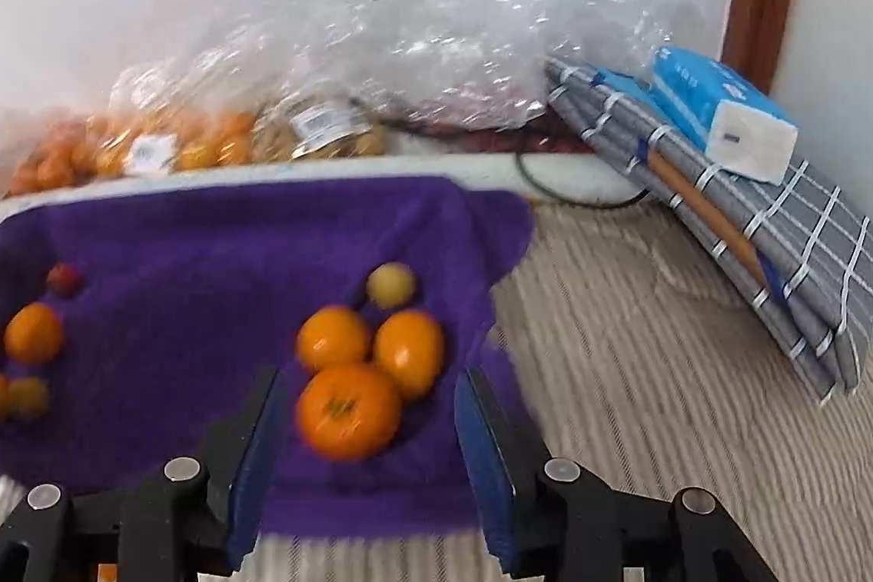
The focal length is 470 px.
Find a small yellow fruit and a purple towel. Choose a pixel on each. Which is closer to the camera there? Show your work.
Small yellow fruit: pixel (390, 284), depth: about 25.8 cm
Purple towel: pixel (207, 243), depth: about 31.9 cm
Depths: 25.8 < 31.9
Closer to the camera: small yellow fruit
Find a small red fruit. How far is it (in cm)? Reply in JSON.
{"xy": [64, 280], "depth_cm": 28.8}
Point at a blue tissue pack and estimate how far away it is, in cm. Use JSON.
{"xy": [722, 111], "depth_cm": 26.5}
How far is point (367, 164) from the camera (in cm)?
32.5
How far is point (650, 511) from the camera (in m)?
0.067
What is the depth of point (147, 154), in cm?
38.1
